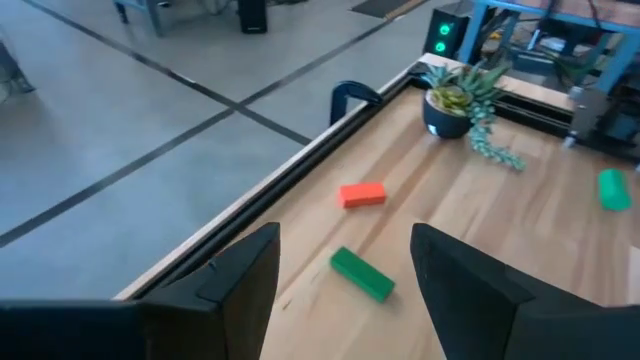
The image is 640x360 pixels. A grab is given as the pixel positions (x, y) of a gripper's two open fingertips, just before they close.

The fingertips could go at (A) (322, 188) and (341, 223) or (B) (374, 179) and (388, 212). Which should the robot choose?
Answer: B

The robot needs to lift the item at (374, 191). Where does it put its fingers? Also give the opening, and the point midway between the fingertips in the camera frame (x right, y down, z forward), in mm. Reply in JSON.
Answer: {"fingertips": [[352, 180], [373, 214]], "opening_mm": 68, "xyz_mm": [57, 20, 459]}

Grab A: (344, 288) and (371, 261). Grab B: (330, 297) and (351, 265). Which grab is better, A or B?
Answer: A

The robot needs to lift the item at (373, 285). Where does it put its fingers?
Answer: [[348, 290], [372, 262]]

